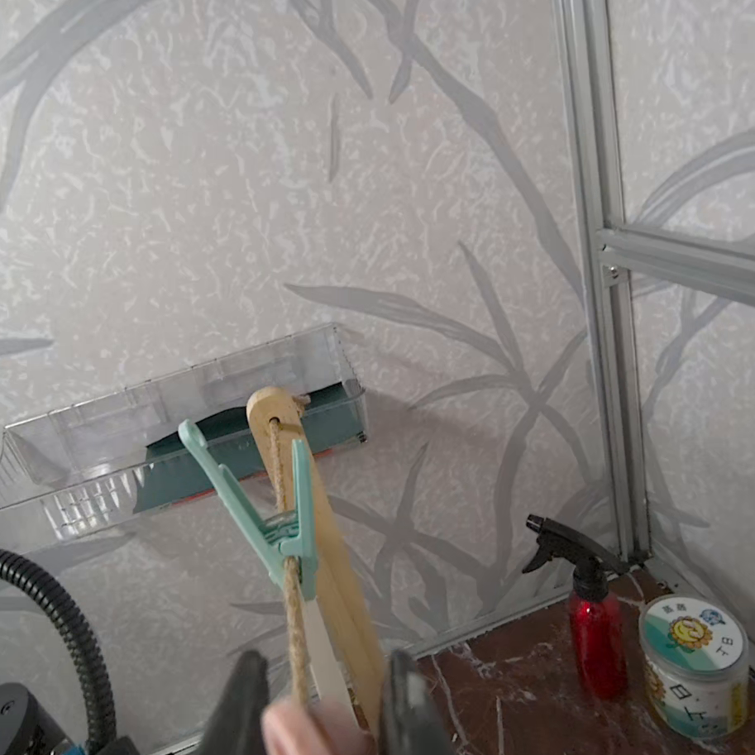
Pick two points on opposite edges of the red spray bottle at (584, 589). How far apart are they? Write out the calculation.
Physical span ≈ 17.1 cm
Opposite edges: (548, 519), (625, 668)
Span in the image = √((625 - 548)² + (668 - 519)²) = 168 px
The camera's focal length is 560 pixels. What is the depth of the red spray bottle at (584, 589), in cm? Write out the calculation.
Distance from the camera = focal length × physical span / span in the image = 560 × 17.1 / 168 = 57.0 cm
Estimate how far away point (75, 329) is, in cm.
54.9
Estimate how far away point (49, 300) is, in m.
0.537
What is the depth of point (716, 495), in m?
0.578
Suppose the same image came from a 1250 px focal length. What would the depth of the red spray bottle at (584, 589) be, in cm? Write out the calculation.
Distance from the camera = focal length × physical span / span in the image = 1250 × 17.1 / 168 = 127.2 cm
